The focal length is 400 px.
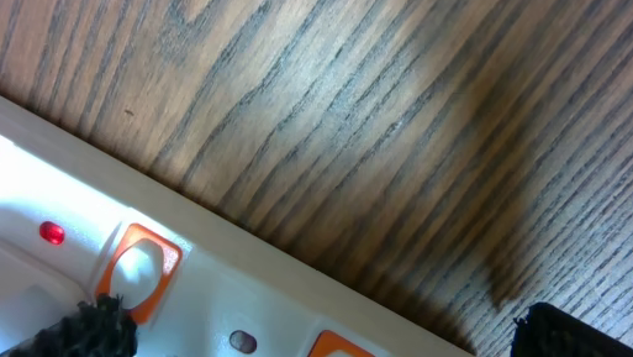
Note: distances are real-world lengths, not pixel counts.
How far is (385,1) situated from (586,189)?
0.065m

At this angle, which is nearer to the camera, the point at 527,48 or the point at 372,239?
the point at 527,48

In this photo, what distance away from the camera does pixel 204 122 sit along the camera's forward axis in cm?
10.9

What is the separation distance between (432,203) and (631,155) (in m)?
0.046

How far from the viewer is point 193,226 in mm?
104

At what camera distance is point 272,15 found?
97 mm

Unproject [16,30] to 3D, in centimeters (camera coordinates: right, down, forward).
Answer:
(-8.4, -4.2, 11.5)

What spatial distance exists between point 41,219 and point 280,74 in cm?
6.9

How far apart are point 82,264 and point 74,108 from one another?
1.84 inches

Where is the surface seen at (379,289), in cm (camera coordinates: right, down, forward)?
(1.8, 3.1, 11.1)

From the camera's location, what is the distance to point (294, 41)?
98 mm

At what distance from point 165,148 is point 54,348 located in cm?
5.8

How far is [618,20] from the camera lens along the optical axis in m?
0.081

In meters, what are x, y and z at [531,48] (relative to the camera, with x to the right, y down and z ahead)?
(0.048, -0.029, 0.087)

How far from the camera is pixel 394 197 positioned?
0.103 metres

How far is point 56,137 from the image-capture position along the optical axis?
11.3 cm

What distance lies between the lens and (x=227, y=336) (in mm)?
97

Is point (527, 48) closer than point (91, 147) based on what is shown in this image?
Yes

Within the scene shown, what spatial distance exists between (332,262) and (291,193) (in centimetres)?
2.3

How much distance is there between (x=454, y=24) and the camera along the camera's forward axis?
8.9 cm
